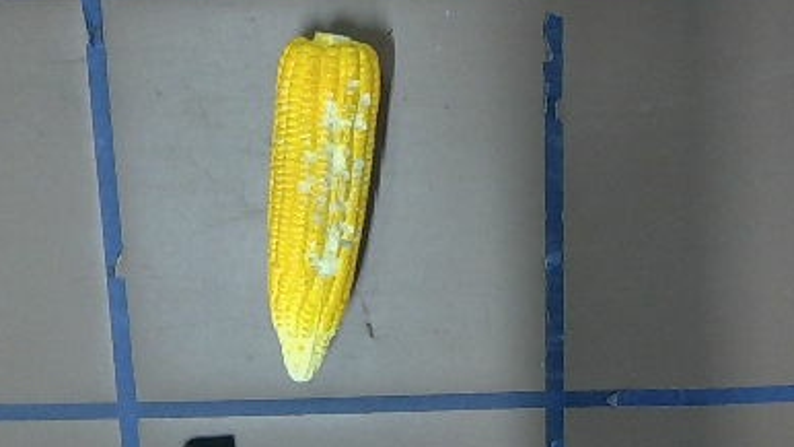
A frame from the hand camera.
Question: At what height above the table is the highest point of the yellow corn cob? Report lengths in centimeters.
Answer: 4 cm

